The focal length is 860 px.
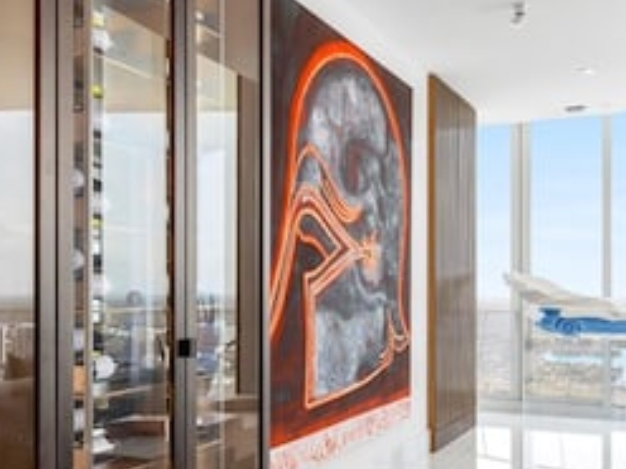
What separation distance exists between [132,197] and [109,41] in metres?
0.50

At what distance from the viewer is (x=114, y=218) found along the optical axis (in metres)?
2.70

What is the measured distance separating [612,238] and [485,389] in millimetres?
2260

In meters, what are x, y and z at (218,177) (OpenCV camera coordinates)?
(-0.37, -0.21, 3.28)

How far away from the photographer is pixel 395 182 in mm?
6510

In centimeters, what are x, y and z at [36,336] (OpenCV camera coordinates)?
(-74, 27, 222)

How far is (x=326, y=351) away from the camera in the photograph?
5.28m

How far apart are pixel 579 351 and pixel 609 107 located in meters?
2.82

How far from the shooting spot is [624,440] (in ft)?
27.0

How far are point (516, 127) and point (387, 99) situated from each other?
443 cm

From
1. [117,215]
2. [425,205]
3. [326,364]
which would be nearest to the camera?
[117,215]

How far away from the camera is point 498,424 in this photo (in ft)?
29.9

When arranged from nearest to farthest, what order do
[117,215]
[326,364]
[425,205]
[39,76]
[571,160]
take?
[39,76] → [117,215] → [326,364] → [425,205] → [571,160]

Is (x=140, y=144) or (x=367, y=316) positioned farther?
(x=367, y=316)

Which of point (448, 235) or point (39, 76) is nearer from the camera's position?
point (39, 76)

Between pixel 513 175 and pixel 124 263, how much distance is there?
8.36 meters

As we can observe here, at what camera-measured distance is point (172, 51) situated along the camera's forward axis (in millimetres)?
2941

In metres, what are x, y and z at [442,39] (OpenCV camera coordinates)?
(0.94, -1.43, 6.57)

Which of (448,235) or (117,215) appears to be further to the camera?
(448,235)

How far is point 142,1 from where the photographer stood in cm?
288

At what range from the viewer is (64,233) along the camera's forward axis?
2332mm

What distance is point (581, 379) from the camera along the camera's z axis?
1018 cm

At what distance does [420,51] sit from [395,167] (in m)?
1.02
